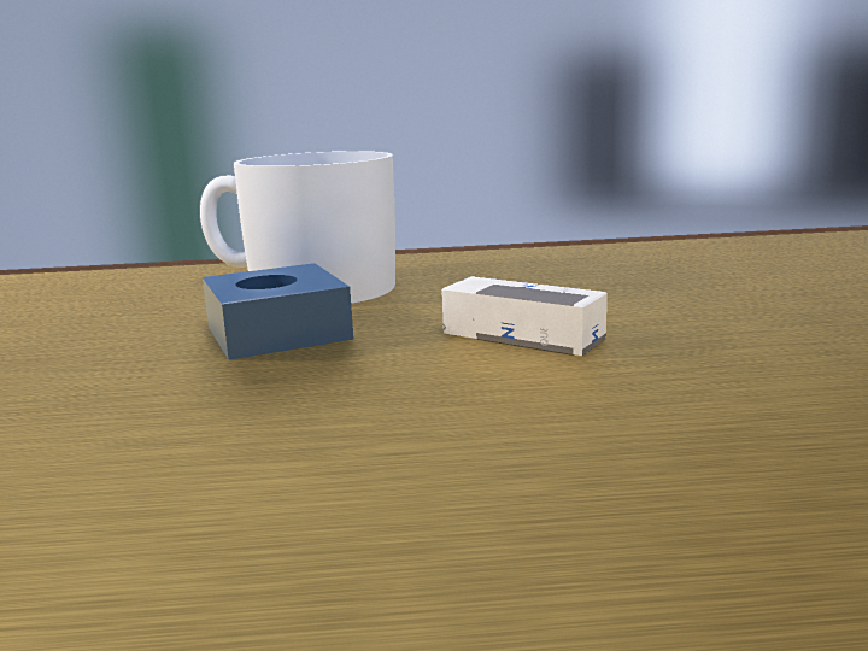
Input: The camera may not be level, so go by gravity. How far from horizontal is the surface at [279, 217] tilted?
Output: 89 deg
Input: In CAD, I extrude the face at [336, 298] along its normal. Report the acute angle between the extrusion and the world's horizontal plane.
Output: 0 deg
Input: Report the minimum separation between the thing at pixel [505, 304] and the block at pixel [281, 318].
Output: 4 centimeters
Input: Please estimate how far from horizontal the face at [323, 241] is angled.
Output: 88 deg
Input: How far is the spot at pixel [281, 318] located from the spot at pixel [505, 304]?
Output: 11 centimeters
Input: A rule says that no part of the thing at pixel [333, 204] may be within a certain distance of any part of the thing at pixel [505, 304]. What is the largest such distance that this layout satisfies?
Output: 8 centimeters
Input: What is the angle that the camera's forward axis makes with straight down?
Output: 73 deg
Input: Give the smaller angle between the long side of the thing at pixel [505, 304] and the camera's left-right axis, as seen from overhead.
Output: 34 deg
